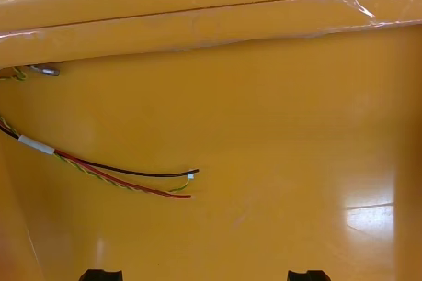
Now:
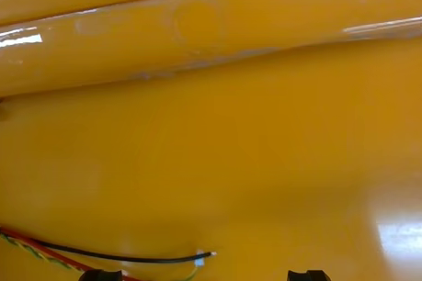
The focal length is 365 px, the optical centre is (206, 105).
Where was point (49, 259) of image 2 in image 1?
[88, 172]
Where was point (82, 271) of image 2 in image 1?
[110, 181]
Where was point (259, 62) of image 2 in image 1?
[236, 44]
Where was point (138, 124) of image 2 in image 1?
[155, 81]
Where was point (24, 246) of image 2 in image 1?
[71, 162]
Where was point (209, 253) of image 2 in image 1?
[197, 170]
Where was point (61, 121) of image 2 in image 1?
[103, 77]
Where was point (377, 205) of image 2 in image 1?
[308, 141]
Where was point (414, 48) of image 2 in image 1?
[333, 40]
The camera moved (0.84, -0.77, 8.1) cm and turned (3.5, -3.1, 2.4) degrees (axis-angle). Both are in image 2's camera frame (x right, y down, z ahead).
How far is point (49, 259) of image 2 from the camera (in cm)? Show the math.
Match in image 1: (88, 172)
Lens distortion: small
Corrected for the turn = (88, 172) rotated by (-3.5, 3.1, -2.4) degrees = (111, 199)
Disparity in x = 111 - 49 = 62 px
Pixels from centre = 111 - 206 = -95 px
Depth = (focal length * move right - pixels from centre * move ahead) / disparity = (365 * 0.84 - (-95) * 8.1) / 62 = (306.6 - (-769.5)) / 62 = 1076.1 / 62 = 17.4 cm
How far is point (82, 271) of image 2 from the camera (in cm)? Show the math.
Match in image 1: (110, 181)
Lens distortion: small
Corrected for the turn = (110, 181) rotated by (-3.5, 3.1, -2.4) degrees = (133, 207)
Disparity in y = 207 - 271 = -64 px
Pixels from centre = 207 - 105 = 102 px
Depth = (focal length * move down - pixels from centre * move ahead) / disparity = (365 * (-0.77) - 102 * 8.1) / (-64) = (-281.05 - 826.2) / (-64) = -1107.25 / (-64) = 17.3 cm
